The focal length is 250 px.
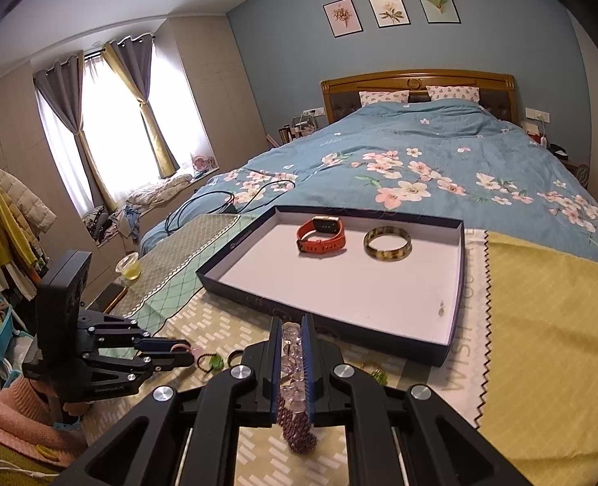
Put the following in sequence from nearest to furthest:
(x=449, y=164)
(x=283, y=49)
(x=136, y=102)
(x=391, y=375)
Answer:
(x=391, y=375) < (x=449, y=164) < (x=136, y=102) < (x=283, y=49)

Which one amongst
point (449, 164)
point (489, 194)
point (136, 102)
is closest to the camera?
point (489, 194)

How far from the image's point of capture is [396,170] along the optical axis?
660mm

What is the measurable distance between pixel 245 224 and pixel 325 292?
0.25m

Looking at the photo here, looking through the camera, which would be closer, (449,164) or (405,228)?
(405,228)

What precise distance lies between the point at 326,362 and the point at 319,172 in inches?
29.55

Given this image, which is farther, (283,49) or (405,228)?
(283,49)

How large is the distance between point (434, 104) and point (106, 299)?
6.853ft

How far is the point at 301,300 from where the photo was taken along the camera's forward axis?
0.864 feet

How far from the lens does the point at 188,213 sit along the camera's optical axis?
3.126 ft

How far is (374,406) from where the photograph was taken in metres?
0.06

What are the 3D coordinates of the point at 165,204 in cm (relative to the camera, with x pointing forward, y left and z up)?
(202.3, 120.2, 36.5)

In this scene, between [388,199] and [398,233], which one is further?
[388,199]

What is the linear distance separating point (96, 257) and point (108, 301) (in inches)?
69.36

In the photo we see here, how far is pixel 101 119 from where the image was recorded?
5.339 ft

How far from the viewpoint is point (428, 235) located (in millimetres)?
293

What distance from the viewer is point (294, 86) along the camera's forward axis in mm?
2320

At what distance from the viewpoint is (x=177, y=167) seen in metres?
2.35

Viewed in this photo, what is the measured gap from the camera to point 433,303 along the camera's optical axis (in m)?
0.21

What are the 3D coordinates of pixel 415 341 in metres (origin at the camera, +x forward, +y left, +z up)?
(0.157, -0.085, -0.070)

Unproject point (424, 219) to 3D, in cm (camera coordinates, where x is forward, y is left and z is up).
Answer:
(29.3, -16.0, 3.2)

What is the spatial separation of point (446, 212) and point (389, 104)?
164.4 centimetres

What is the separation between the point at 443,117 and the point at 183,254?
1739 mm
